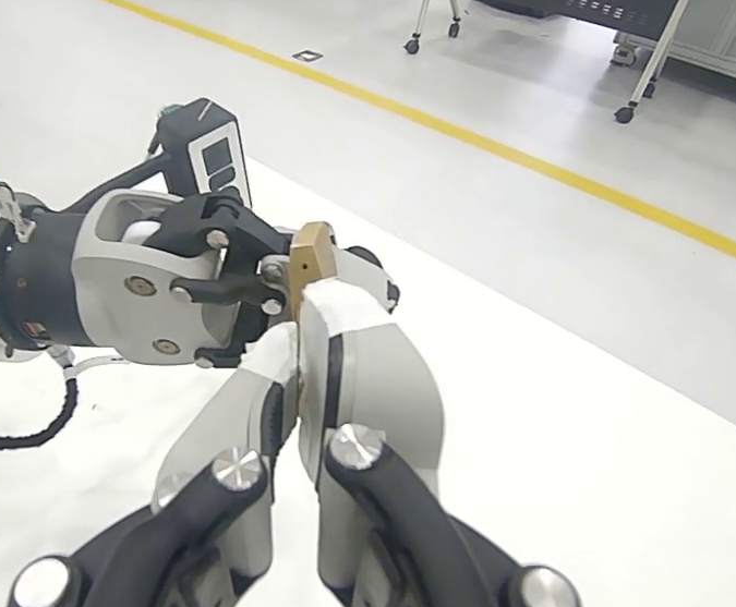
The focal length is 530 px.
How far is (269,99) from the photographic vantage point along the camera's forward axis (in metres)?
2.241

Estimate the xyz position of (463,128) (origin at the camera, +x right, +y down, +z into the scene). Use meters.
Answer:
(0.374, -0.705, 2.200)

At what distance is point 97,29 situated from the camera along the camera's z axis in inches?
103.99

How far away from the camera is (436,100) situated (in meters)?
2.350

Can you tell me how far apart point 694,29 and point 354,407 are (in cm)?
307.5

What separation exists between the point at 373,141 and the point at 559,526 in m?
1.853

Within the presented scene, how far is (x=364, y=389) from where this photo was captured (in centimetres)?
10.5

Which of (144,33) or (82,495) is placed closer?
(82,495)

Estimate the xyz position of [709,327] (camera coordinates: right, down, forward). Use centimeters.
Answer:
(89.2, 6.1, 153.9)

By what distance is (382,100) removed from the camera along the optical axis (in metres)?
2.312

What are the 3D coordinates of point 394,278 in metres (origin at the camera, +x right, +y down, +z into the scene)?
(0.025, -0.028, 0.539)

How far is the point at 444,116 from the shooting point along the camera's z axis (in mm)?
2254

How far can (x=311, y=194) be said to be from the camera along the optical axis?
61.0cm

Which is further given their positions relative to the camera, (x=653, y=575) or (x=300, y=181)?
(x=300, y=181)

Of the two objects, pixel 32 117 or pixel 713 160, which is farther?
pixel 713 160

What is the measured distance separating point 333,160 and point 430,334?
156.4cm

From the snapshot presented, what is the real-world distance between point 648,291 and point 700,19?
5.362ft

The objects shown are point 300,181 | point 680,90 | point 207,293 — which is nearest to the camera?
point 207,293

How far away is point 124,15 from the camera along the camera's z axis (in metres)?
2.811

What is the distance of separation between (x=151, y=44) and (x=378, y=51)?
117.4 centimetres

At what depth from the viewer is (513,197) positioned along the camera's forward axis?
1875 millimetres

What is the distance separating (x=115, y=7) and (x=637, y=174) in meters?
2.898

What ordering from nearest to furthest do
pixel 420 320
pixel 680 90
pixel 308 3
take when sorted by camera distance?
pixel 420 320
pixel 680 90
pixel 308 3
